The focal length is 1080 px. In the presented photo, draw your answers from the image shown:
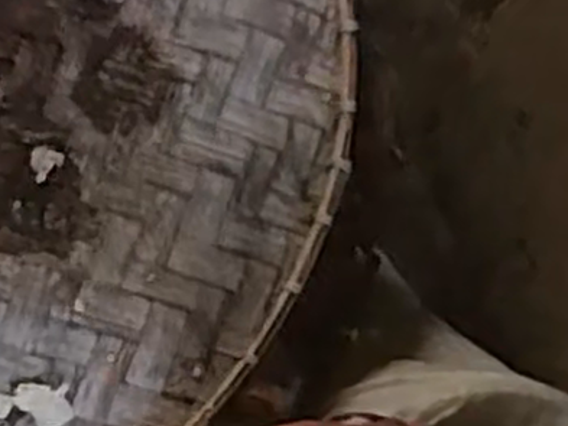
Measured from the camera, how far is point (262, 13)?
30.01 inches

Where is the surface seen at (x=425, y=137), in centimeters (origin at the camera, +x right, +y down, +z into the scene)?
(11.4, -6.1, 93.5)

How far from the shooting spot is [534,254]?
31.64 inches

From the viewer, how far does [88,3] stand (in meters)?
0.74

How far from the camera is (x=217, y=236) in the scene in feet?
2.34

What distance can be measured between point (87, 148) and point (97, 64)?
0.06 metres

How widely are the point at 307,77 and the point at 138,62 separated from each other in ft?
0.39

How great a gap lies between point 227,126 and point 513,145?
0.671ft

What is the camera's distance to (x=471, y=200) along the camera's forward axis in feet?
2.93

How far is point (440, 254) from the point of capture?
985 mm

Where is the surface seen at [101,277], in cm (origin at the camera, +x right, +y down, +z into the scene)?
(-11.8, 4.2, 68.7)

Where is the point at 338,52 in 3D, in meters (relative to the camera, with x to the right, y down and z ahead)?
(0.035, -0.109, 0.763)

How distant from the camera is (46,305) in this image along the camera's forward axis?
2.214ft

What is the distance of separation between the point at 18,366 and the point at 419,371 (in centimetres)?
27.2

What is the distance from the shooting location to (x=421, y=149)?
0.94 meters

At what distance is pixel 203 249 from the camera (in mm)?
709

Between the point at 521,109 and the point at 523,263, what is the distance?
135 mm
